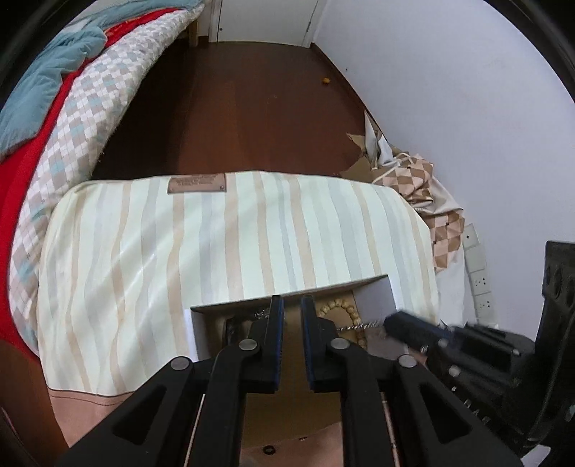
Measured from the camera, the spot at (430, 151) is 741 millimeters away.
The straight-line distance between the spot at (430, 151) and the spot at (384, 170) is 335 millimeters.
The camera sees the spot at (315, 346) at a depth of 80 millimeters.
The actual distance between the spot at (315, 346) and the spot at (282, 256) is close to 169 millimeters.
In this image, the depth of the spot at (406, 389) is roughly 52 millimeters.
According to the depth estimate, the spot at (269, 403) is 185 millimeters from the camera.
